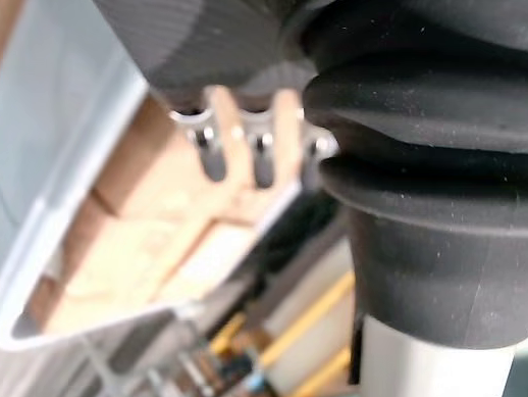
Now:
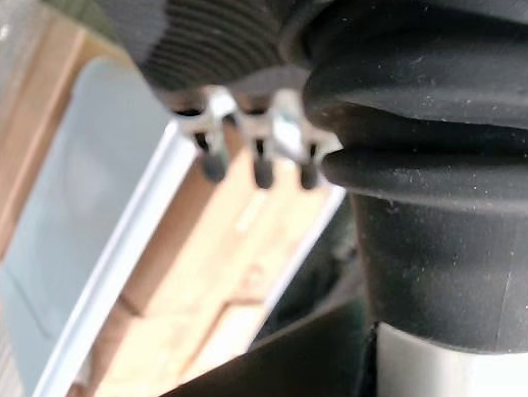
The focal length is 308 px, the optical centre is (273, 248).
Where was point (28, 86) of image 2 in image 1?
out of view
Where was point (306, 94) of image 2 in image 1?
on the gripper
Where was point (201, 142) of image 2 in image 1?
on the gripper
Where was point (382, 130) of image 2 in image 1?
on the gripper
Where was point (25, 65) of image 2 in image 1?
out of view
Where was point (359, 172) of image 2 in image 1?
on the gripper
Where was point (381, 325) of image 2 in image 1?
on the gripper
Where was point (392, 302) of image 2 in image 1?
on the gripper
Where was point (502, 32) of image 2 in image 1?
on the gripper
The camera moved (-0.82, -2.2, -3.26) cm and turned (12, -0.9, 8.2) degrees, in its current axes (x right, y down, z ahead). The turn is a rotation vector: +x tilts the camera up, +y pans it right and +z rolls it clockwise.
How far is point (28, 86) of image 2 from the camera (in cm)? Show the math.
Match in image 1: out of view, so can't triangulate
Estimated depth ≈ 50.5 cm
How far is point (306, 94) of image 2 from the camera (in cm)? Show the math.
Match in image 1: it moves with the camera, so can't triangulate
Estimated depth ≈ 6.8 cm
